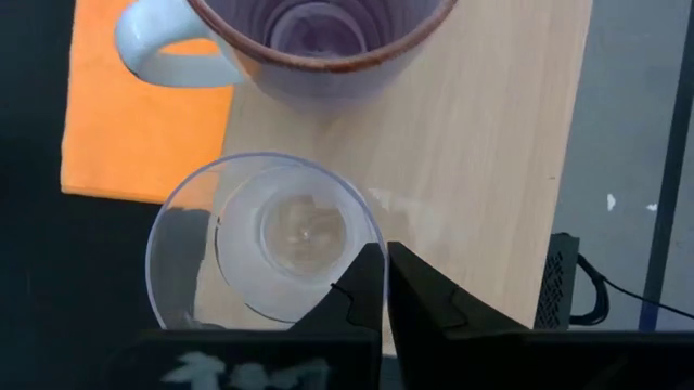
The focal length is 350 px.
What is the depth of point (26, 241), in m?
0.31
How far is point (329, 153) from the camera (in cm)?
19.8
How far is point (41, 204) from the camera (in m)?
0.31
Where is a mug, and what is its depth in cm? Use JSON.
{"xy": [348, 34], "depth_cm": 18.8}
